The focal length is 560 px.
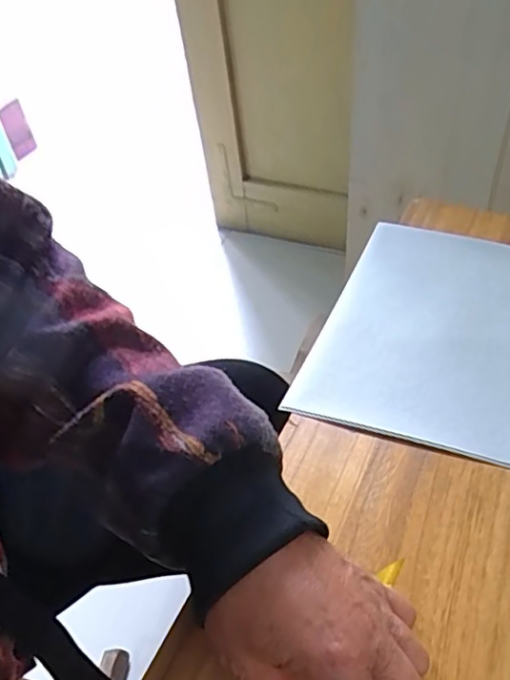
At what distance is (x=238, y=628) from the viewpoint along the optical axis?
0.210 metres

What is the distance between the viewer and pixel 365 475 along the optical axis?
13.47 inches

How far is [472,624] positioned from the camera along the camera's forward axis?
0.256 metres

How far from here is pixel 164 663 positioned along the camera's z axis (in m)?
0.263

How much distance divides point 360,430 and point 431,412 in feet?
0.171

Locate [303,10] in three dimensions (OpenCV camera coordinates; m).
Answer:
(0.094, -0.451, 1.020)

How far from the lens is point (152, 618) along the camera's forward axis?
712mm

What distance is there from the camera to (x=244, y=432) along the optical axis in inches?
9.66

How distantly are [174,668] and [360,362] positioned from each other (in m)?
0.249

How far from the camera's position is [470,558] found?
0.288 m

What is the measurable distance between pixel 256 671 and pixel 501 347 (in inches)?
12.21

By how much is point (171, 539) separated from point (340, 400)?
19.2 cm

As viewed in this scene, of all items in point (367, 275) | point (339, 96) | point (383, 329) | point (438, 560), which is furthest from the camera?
point (339, 96)

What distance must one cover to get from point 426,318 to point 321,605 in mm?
296

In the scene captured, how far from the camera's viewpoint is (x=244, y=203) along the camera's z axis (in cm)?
135.8

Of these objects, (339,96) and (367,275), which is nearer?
(367,275)

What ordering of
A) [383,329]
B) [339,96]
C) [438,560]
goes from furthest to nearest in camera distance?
1. [339,96]
2. [383,329]
3. [438,560]

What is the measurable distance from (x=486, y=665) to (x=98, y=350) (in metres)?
0.242

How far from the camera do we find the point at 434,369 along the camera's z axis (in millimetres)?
411

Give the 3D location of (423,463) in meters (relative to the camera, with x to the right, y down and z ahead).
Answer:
(0.109, 0.080, 0.345)

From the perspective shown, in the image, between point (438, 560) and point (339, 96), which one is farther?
point (339, 96)

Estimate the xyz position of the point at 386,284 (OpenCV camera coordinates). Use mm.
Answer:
(113, -38, 489)
